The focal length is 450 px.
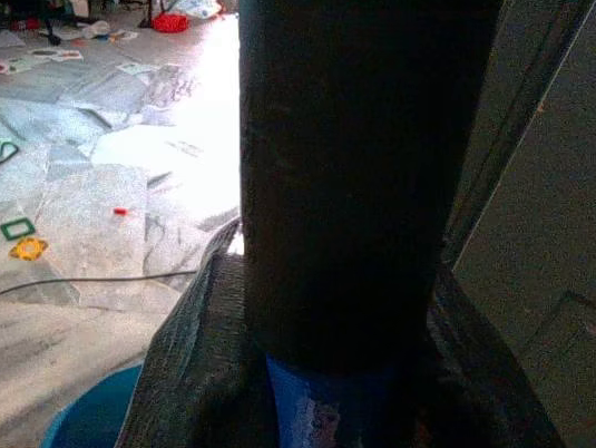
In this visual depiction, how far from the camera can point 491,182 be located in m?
0.54

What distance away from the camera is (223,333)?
0.06 m

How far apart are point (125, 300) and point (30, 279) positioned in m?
0.25

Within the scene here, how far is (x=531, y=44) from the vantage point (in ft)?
1.43

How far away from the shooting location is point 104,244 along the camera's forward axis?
1239 millimetres

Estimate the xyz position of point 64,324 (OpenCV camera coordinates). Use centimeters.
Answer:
(-53.3, 22.9, 102.4)

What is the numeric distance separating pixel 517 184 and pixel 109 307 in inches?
36.44

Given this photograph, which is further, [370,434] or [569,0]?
[569,0]

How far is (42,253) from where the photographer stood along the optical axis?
3.853 ft

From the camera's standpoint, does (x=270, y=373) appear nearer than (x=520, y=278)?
Yes

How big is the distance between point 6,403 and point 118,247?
468mm

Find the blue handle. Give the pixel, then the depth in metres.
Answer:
[325,419], 0.063 metres

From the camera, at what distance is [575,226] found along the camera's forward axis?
0.52 m

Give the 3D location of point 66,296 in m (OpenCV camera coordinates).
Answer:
(-0.561, 0.176, 1.084)

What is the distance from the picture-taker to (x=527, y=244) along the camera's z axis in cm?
55.5

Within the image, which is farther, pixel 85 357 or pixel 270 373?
pixel 85 357

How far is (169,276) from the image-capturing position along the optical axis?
118.6 centimetres

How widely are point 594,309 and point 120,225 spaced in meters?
1.15
